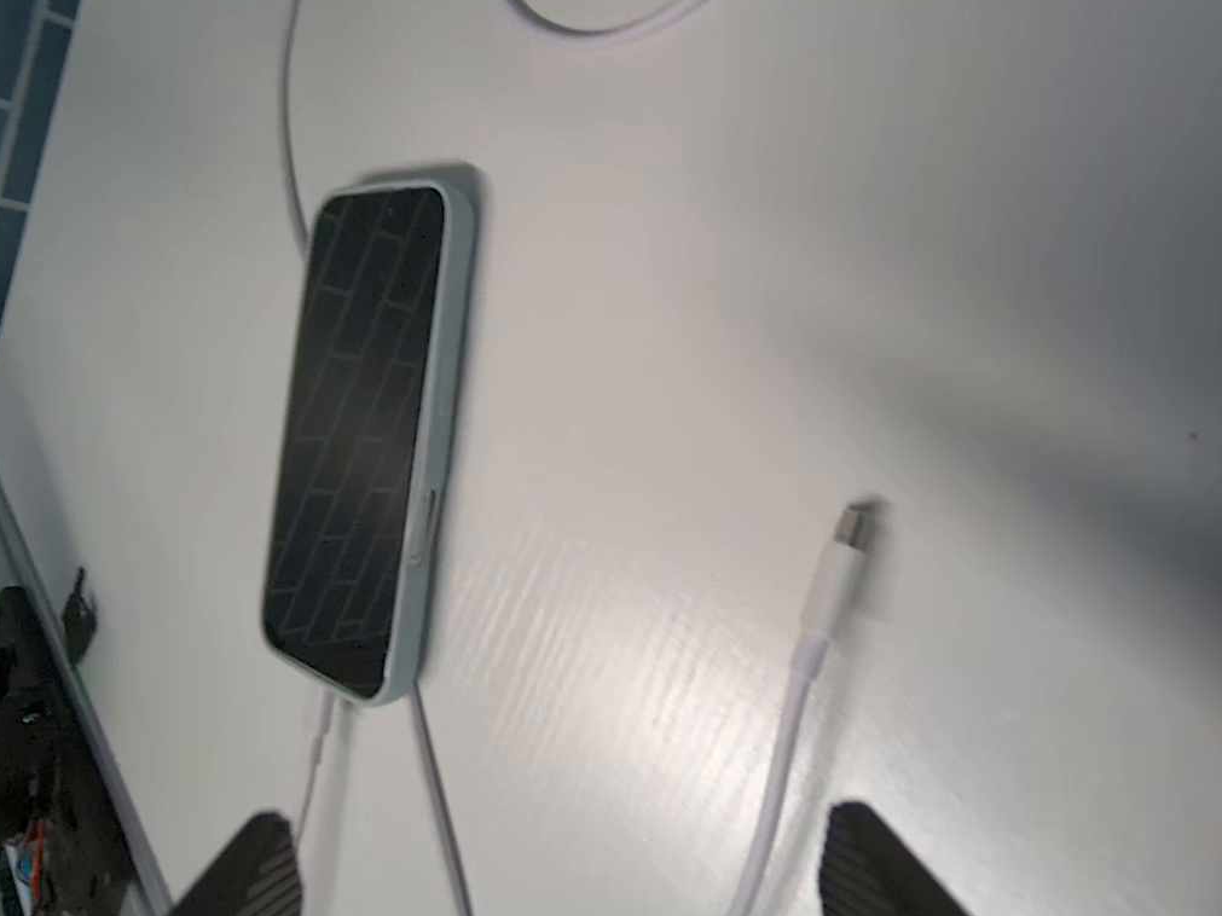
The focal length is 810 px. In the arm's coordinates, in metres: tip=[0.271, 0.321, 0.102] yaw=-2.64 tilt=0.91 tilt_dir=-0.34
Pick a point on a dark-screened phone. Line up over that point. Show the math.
Dark-screened phone: at (369, 439)
Spot straight below the gripper: (820, 707)
Offset right in the picture ≈ -0.137 m
Offset up in the picture ≈ 0.056 m
Picture right, in the arm's axes = (cos(yaw), sin(yaw)) = (cos(-2.64), sin(-2.64)) = (-0.877, -0.481)
Picture up, in the arm's axes = (-sin(yaw), cos(yaw)) = (0.481, -0.877)
Move = offset right * picture right + offset up * picture up = -0.137 * (-0.877, -0.481) + 0.056 * (0.481, -0.877) = (0.147, 0.017) m
New position = tip + move = (0.271, 0.321) + (0.147, 0.017) = (0.418, 0.338) m
Distance to move = sqrt(0.147^2 + 0.017^2) = 0.148 m
Lined up before moving (within 0.02 m)? 0.148 >= 0.02, so no
